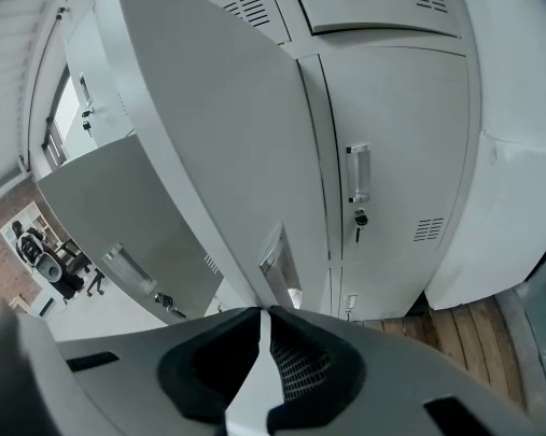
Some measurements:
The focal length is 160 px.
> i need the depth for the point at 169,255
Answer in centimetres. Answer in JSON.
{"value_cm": 28.9}
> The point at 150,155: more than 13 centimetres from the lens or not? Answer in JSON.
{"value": false}
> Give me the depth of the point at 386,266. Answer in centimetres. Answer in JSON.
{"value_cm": 37.3}
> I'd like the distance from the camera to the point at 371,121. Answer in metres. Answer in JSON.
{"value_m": 0.213}
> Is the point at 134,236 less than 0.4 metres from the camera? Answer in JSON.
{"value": true}
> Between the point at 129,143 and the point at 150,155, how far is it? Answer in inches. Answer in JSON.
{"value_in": 10.7}
